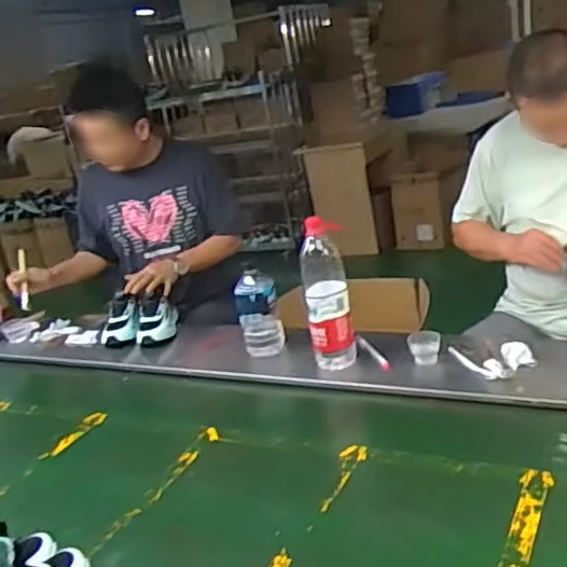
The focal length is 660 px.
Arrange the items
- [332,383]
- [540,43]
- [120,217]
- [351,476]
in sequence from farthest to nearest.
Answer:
[120,217]
[332,383]
[540,43]
[351,476]

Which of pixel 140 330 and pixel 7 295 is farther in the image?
pixel 7 295

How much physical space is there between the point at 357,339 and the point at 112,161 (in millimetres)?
788

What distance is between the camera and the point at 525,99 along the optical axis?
47.29 inches

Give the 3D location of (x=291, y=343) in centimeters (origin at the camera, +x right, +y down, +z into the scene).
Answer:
(1.9, 13.5, 149.3)

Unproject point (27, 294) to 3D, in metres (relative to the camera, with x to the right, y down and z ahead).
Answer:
(-0.677, 0.031, 1.806)

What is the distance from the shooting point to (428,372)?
1284mm

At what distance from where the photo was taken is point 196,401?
4.642 feet

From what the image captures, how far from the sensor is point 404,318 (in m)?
2.023

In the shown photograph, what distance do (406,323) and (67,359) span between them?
0.981 meters

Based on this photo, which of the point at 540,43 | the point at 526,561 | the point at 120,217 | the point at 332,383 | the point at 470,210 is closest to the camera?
the point at 526,561

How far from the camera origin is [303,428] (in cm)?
142.1

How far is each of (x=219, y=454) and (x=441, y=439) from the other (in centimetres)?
47.5

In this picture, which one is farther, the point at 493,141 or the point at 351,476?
the point at 493,141

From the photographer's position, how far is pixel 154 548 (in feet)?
3.162

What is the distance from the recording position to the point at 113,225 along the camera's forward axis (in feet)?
6.072

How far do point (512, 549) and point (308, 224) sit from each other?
67.6 cm

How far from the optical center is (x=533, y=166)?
4.703 ft

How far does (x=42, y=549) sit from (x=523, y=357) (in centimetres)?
83.9

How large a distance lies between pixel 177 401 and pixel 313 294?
0.380 meters

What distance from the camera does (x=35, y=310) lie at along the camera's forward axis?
1850 mm

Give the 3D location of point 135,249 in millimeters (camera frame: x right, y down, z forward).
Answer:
(-410, -94, 1875)

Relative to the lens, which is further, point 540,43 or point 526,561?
point 540,43
